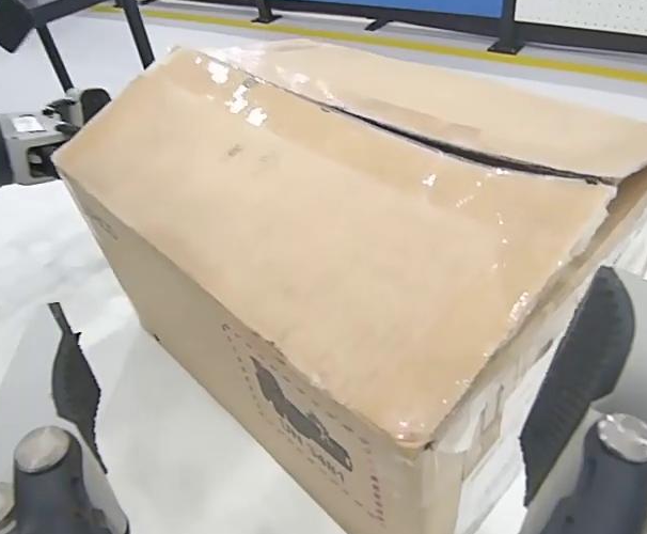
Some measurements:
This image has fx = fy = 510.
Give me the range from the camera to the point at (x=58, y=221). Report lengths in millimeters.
Approx. 568 mm.
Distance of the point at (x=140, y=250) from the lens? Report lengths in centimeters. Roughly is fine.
Approx. 27 cm.
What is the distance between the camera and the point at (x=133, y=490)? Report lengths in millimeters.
Approx. 332 mm.
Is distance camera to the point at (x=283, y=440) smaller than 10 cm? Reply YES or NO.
NO.
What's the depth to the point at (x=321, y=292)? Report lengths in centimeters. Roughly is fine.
Approx. 21 cm.
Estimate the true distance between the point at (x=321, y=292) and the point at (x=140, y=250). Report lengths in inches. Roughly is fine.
Approx. 5 in.
